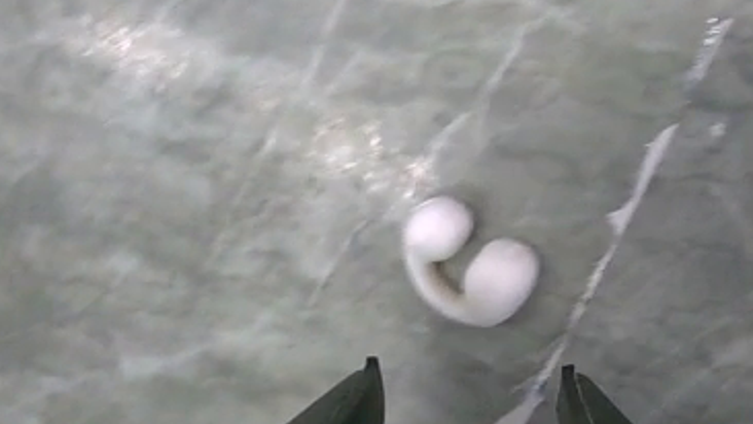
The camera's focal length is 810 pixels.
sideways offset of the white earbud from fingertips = 0.6 centimetres to the right
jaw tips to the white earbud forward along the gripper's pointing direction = 2.7 centimetres
